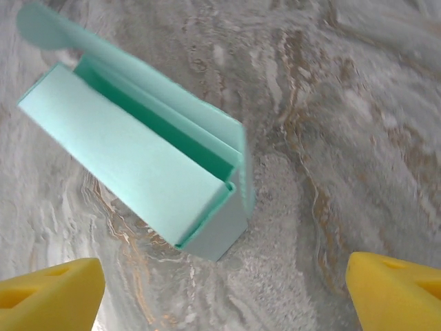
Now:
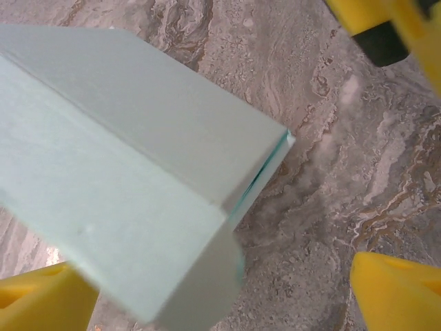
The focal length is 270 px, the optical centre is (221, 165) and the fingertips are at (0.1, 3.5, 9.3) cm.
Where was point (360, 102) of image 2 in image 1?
[230, 58]
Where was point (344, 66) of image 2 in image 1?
[206, 43]
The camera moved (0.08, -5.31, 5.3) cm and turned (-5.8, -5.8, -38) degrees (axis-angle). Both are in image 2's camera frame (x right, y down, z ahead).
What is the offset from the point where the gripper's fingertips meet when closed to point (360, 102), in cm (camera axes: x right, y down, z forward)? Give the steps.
In image 1: (230, 58)
Lens distortion: small
Without the rotation = (230, 58) rotated by (5.8, 5.8, 38) degrees = (334, 64)
Shift in y = 64 - 102 = -38 px
Pixels from centre = 64 - 165 = -101 px
Depth = (focal length * move down - pixels from centre * move ahead) / shift = (270 * (-5.31) - (-101) * 5.3) / (-38) = (-1433.7 - (-535.3)) / (-38) = -898.4 / (-38) = 23.6 cm
Right of the camera = (x - centre x) * depth / focal length = (360 - 221) * 23.6 / 270 = 12.1 cm
Down from the camera = (y - centre y) * depth / focal length = (102 - 165) * 23.6 / 270 = -5.5 cm
From the fingertips = (right, down, depth) - fingertips = (12.1, -5.5, 23.6) - (0.1, 3.5, 9.3) = (12.0, -9.0, 14.3) cm
Would the fingertips close on that exact spot? no
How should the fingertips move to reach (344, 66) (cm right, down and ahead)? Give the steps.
In image 1: (206, 43)
Lens distortion: small
Without the rotation = (206, 43) rotated by (5.8, 5.8, 38) degrees = (324, 35)
Shift in y = 35 - 66 = -31 px
Pixels from centre = 35 - 165 = -130 px
Depth = (focal length * move down - pixels from centre * move ahead) / shift = (270 * (-5.31) - (-130) * 5.3) / (-31) = (-1433.7 - (-689)) / (-31) = -744.7 / (-31) = 24.0 cm
Right of the camera ≈ 11.0 cm
Down from the camera ≈ -8.9 cm
From the fingertips = (right, down, depth) - fingertips = (11.0, -8.9, 24.0) - (0.1, 3.5, 9.3) = (10.9, -12.4, 14.7) cm
Would the fingertips close on that exact spot? no
